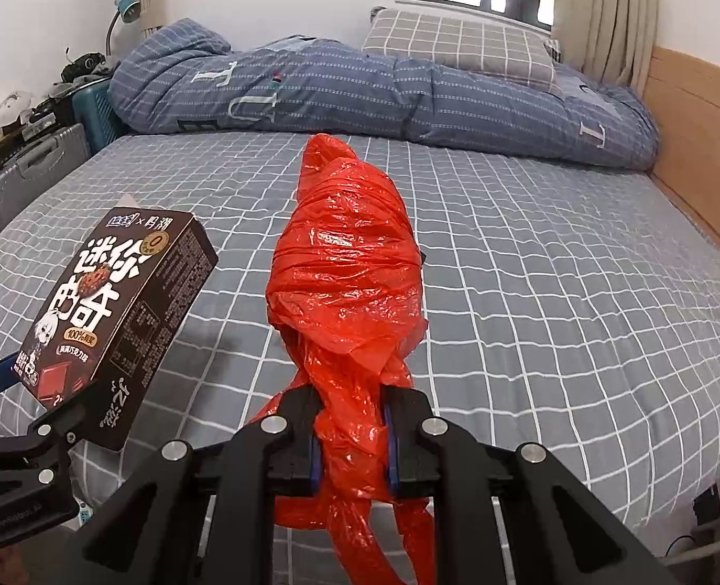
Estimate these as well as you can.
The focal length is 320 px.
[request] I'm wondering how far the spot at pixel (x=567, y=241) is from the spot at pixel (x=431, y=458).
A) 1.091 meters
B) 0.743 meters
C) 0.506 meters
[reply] C) 0.506 meters
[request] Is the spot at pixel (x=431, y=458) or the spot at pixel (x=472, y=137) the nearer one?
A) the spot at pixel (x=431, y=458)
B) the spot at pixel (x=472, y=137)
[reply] A) the spot at pixel (x=431, y=458)
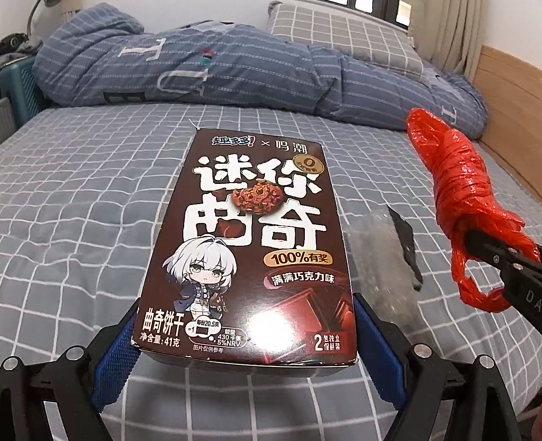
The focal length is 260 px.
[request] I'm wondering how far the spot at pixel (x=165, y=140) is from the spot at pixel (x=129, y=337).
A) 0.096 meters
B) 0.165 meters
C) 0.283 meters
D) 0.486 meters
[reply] D) 0.486 meters
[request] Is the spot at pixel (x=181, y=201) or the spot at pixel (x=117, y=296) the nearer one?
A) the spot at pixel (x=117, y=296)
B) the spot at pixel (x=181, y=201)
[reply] B) the spot at pixel (x=181, y=201)
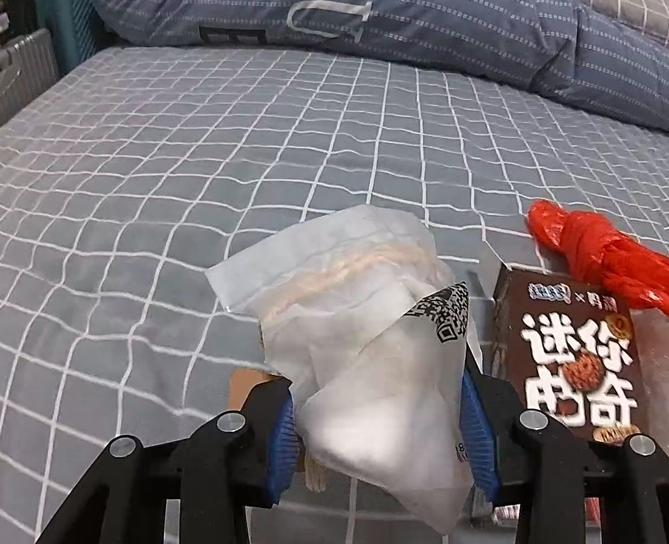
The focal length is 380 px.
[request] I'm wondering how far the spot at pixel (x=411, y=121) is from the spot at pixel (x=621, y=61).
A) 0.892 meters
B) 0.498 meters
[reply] B) 0.498 meters
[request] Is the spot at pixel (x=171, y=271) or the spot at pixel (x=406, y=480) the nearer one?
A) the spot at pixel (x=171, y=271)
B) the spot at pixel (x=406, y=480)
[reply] B) the spot at pixel (x=406, y=480)
